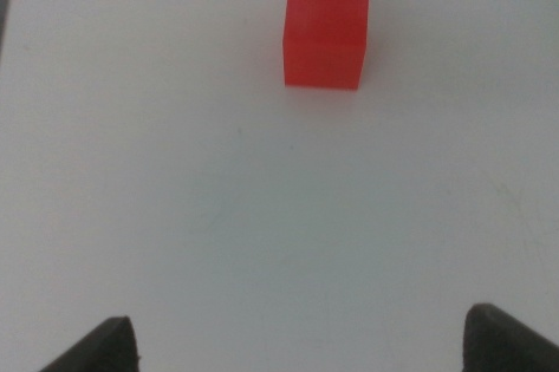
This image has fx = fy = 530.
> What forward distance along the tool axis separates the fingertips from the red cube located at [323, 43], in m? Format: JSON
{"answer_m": 0.239}
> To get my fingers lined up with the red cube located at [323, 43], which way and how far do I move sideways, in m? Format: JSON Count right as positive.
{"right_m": 0.018}
